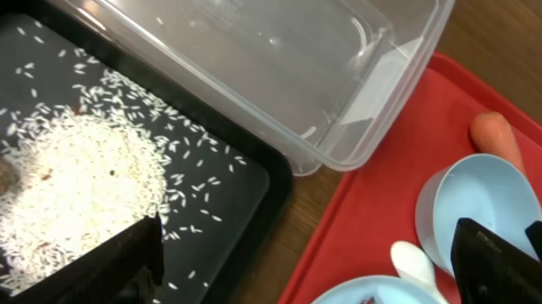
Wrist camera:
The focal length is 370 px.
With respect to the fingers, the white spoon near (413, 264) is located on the right.
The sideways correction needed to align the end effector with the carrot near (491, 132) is eighteen centimetres right.
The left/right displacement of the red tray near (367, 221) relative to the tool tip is five centimetres right.
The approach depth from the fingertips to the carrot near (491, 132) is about twenty-four centimetres.
